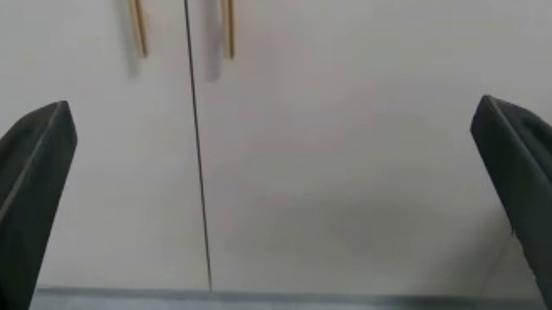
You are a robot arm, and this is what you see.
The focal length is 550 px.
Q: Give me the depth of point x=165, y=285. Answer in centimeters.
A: Around 84.6cm.
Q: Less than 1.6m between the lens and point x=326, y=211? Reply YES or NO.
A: YES.
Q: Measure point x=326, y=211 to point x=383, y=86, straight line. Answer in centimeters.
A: Around 21.4cm.
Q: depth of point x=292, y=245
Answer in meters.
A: Around 0.774m.
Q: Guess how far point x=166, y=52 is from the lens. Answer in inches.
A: Around 20.7in.
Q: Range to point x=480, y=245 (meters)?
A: Around 0.785m.
